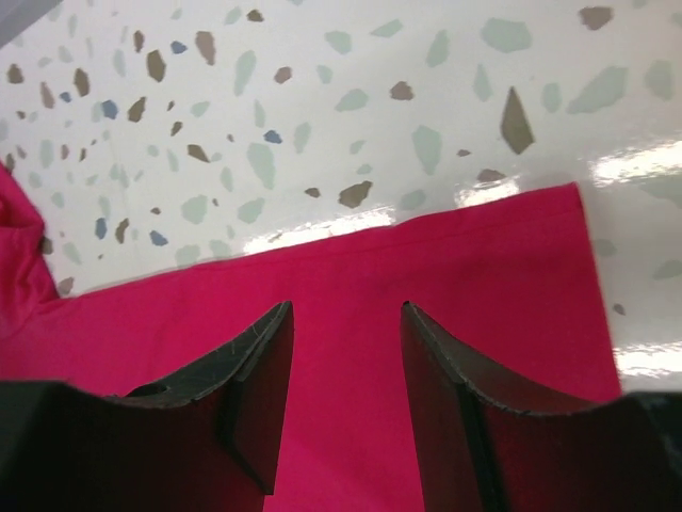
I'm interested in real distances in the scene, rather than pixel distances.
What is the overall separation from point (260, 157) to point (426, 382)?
16.6 centimetres

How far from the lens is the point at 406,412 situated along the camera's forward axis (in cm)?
20.8

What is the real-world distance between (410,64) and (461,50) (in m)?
0.02

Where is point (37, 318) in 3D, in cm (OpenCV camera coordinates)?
(-25.0, 4.5, 33.2)

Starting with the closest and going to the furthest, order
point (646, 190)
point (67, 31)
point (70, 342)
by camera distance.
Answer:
point (646, 190) < point (67, 31) < point (70, 342)

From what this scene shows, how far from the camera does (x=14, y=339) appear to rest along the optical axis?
0.36 meters

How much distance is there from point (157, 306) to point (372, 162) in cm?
17.2

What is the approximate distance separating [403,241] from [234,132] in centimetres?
11.5

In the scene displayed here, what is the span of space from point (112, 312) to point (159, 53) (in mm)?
173

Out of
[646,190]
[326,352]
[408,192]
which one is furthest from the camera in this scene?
[326,352]

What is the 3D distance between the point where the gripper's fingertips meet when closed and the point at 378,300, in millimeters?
60

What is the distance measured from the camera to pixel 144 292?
0.28 meters

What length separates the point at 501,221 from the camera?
179mm

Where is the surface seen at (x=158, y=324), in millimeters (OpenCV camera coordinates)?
(-126, 41, 274)

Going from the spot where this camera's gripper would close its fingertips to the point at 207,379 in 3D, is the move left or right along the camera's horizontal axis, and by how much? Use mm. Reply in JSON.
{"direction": "left", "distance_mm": 26}

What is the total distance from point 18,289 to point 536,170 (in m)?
0.38

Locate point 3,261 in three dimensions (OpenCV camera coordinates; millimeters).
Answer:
(-266, -1, 319)

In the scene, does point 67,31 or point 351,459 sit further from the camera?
point 67,31

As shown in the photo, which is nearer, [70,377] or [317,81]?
[317,81]

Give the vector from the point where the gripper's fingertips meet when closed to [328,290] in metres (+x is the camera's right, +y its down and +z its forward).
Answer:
(-0.009, -0.003, 0.069)

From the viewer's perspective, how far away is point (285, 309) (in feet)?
0.44

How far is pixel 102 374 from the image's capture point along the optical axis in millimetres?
310

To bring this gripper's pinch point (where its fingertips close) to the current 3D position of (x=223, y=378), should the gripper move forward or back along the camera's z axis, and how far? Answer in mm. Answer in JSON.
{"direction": "back", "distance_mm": 69}

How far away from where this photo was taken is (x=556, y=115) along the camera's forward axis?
0.17 meters

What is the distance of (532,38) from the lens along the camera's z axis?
16.6cm

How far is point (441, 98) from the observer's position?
0.18 m

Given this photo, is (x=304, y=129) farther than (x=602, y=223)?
Yes
